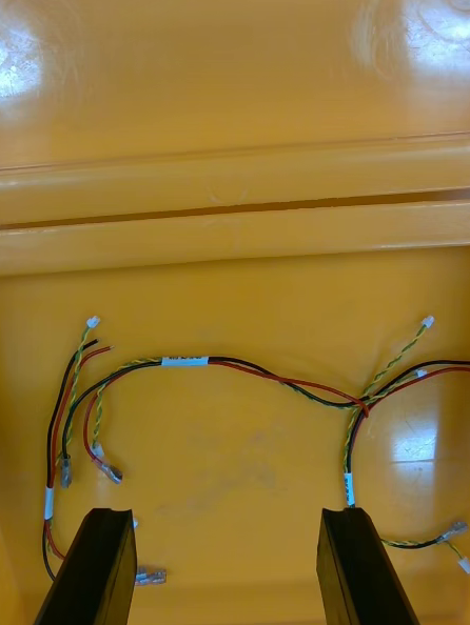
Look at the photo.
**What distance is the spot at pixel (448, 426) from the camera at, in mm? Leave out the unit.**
238

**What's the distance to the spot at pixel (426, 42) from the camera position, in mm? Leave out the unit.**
177

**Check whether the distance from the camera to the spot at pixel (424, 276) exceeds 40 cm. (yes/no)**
no

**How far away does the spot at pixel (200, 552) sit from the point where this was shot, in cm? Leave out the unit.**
26.1

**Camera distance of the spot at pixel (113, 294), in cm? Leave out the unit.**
20.6

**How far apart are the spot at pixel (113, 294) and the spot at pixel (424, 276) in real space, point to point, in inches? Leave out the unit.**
6.1

